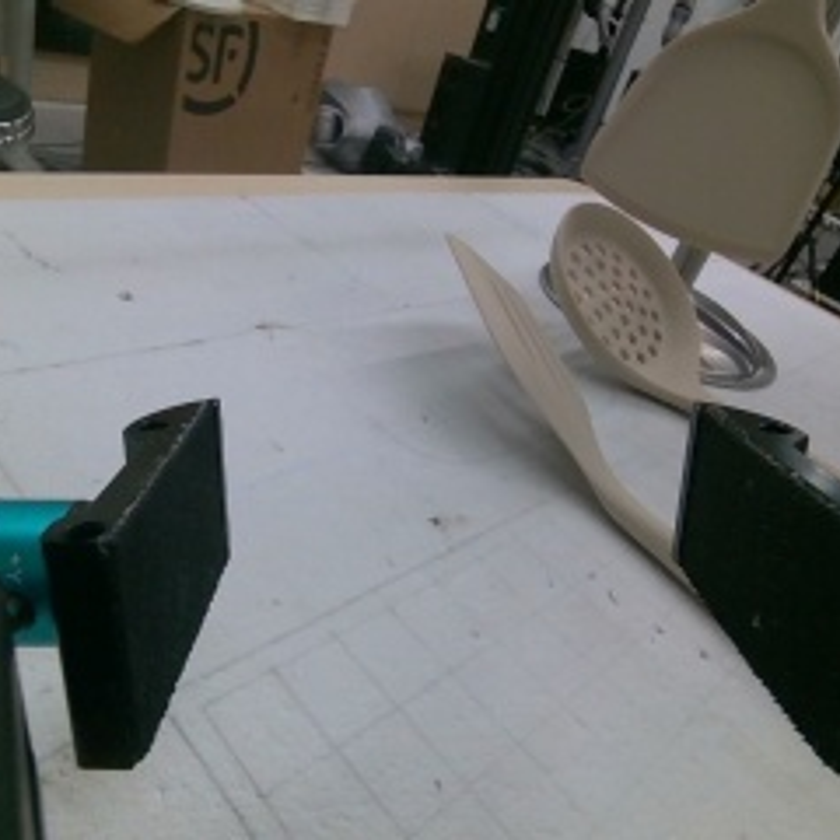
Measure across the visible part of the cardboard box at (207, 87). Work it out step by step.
True size ≈ 55.0 cm
Edge pixels: (87, 85), (318, 89)
Size in the image = √((318 - 87)² + (89 - 85)²) = 231 px
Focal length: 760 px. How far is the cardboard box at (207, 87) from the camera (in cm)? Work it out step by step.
Depth = focal length × true size / size in the image = 760 × 55.0 / 231 = 181.0 cm
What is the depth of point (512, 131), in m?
1.439
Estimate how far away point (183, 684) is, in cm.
17.0
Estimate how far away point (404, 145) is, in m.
2.494
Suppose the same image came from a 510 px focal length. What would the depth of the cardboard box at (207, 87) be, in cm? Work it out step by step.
Depth = focal length × true size / size in the image = 510 × 55.0 / 231 = 121.4 cm
